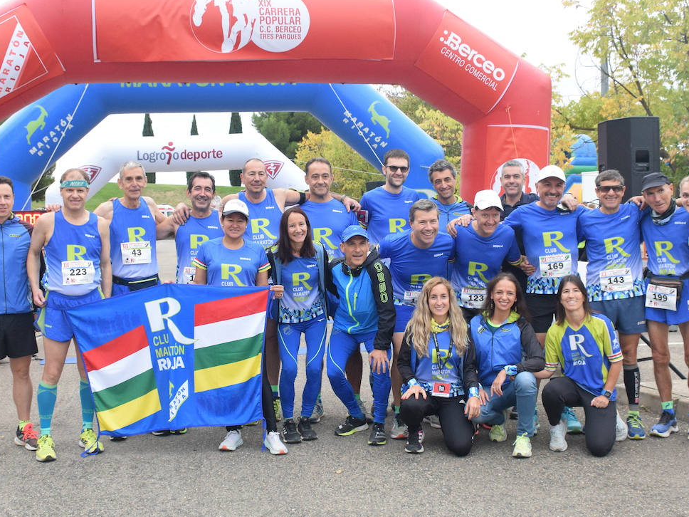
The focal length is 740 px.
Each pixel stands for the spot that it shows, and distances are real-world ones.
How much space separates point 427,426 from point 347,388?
0.80 meters

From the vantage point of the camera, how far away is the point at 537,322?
5716mm

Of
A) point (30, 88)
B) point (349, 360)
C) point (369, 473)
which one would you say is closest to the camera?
point (369, 473)

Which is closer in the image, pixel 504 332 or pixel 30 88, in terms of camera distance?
pixel 504 332

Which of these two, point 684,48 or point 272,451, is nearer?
point 272,451

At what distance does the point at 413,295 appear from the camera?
223 inches

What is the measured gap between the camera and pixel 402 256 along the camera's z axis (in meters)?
5.69

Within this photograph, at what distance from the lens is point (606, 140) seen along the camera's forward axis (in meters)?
9.10

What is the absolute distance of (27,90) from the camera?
8.56 m

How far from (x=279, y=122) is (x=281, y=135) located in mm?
1096

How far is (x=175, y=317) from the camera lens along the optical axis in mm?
5384

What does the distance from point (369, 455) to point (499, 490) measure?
1028 millimetres

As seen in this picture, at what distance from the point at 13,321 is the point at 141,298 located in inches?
36.1

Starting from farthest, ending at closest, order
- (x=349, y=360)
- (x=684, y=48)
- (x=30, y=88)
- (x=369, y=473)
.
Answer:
(x=684, y=48) > (x=30, y=88) > (x=349, y=360) > (x=369, y=473)

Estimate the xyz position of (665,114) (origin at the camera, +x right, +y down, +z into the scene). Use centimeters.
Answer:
(787, -354, 1836)

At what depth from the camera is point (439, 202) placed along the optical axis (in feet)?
20.2

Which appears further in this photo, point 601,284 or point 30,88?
point 30,88

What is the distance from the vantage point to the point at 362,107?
12795 millimetres

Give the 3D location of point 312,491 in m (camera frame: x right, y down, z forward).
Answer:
(-0.19, 1.39, 4.44)

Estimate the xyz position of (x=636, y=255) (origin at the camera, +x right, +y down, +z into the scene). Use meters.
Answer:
(2.18, -0.02, 5.57)

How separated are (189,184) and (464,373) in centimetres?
265

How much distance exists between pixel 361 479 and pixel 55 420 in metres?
3.00

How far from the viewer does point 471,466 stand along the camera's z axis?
488 centimetres
